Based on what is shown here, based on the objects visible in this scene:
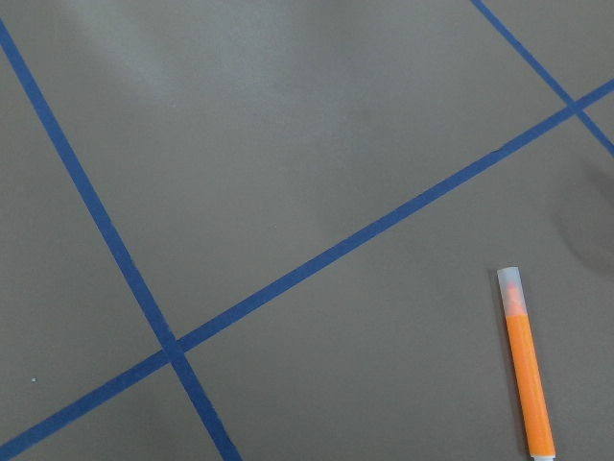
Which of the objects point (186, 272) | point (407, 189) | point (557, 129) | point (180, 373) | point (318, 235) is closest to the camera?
point (180, 373)

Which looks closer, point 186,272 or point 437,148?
point 186,272

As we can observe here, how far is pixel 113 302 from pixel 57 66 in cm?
20.2

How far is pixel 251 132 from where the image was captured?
0.360 m

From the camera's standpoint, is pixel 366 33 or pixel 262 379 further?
pixel 366 33

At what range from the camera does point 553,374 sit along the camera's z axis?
325mm

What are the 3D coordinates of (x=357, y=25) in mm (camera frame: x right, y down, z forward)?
(46, -190, 409)

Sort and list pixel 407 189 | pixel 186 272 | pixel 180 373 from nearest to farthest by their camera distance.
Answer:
pixel 180 373
pixel 186 272
pixel 407 189

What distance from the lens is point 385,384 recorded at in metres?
0.308

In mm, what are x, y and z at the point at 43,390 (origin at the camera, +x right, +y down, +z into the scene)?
(-168, 100, 282)

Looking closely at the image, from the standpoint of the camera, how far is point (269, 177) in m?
0.349

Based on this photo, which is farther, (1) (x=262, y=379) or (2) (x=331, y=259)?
(2) (x=331, y=259)

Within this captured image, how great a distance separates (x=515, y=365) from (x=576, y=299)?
79mm

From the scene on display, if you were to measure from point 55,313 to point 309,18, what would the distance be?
0.320m

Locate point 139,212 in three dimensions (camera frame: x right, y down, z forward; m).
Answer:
(-0.123, -0.014, 0.327)

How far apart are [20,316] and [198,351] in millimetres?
119

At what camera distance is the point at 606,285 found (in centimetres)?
35.3

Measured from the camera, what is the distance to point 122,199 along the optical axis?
1.080 ft

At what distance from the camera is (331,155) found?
362 mm

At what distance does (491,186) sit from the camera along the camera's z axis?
370 millimetres

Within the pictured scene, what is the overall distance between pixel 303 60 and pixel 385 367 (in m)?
0.263

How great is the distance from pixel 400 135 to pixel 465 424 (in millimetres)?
226

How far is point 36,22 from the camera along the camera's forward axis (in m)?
0.370
